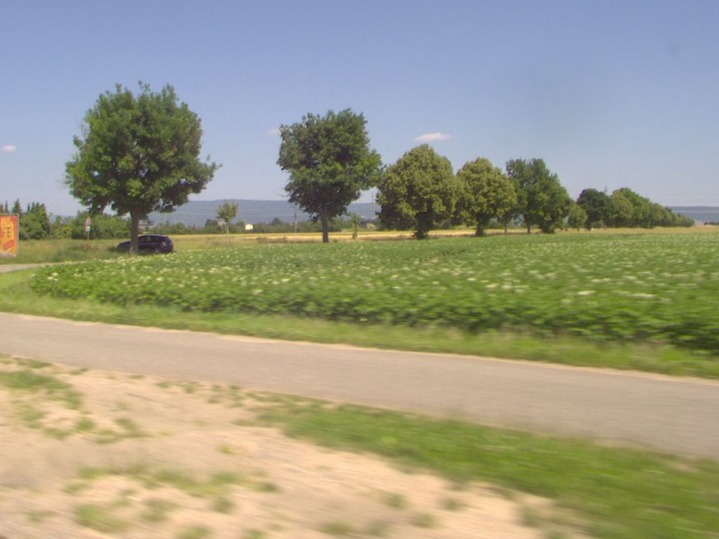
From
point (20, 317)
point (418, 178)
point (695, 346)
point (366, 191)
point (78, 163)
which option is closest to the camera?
point (695, 346)

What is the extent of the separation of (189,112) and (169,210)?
25.4ft

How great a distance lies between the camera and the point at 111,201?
42.1 m

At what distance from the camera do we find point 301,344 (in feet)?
31.5

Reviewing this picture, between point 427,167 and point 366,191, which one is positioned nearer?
point 366,191

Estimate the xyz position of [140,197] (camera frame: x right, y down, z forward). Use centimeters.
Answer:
(-1491, -470, 4171)

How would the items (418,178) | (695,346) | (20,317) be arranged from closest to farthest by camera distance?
(695,346) < (20,317) < (418,178)

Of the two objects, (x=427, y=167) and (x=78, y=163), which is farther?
(x=427, y=167)

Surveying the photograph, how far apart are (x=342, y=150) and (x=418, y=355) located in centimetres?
5014

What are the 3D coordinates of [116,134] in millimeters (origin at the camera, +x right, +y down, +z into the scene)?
(-15299, -8182, 38165)

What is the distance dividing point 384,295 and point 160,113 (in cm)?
3520

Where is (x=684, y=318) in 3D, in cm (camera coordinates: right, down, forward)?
(439, 63, 950)

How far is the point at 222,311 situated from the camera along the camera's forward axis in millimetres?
11497

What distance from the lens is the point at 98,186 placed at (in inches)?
1541

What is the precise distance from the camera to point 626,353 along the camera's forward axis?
8727mm

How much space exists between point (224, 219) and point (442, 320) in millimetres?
48718

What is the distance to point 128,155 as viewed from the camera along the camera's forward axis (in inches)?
1536

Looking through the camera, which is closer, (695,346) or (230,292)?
(695,346)

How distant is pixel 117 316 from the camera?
11674 millimetres

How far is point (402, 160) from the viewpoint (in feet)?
253

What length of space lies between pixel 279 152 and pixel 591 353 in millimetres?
51069

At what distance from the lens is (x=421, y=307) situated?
1144 centimetres

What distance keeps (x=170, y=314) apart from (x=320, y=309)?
9.23 ft
